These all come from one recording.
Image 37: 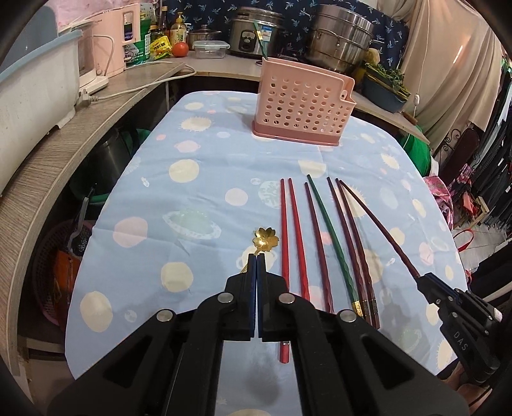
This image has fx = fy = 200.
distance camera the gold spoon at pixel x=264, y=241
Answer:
223 millimeters
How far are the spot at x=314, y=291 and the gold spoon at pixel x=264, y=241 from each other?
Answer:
81 millimeters
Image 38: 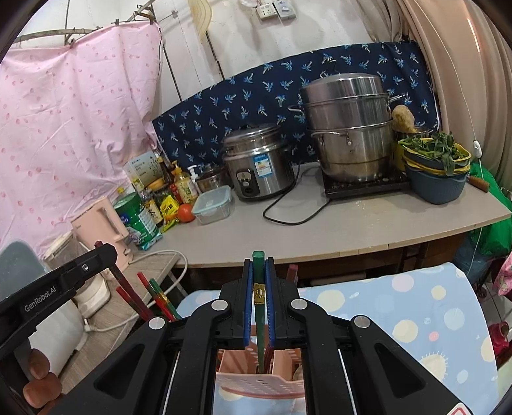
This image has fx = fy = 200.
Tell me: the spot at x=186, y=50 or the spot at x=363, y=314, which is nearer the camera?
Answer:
the spot at x=363, y=314
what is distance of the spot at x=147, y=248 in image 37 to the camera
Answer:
193 millimeters
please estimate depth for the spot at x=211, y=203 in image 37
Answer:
244 millimeters
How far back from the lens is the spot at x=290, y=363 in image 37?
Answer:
145 millimeters
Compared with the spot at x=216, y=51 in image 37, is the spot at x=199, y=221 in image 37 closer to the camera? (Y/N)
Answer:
Y
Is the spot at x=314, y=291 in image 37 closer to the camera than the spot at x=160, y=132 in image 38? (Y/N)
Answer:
Y
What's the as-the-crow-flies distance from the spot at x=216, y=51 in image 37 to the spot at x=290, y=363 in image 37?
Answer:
906 millimeters
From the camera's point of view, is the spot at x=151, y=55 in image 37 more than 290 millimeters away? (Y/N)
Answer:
Y
